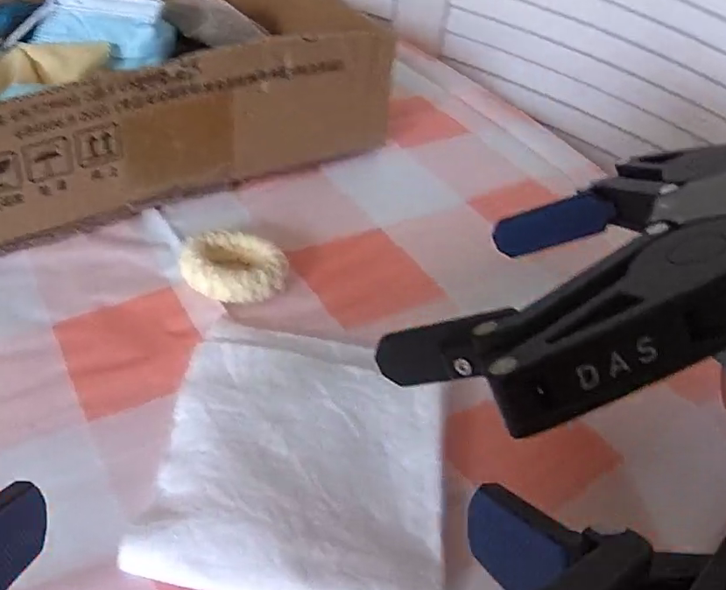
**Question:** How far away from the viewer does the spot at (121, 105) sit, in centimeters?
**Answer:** 26.9 cm

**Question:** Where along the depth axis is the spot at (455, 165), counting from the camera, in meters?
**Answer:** 0.384 m

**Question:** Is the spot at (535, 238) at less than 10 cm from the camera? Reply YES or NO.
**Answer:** NO

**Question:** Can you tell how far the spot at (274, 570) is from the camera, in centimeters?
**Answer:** 17.9 cm

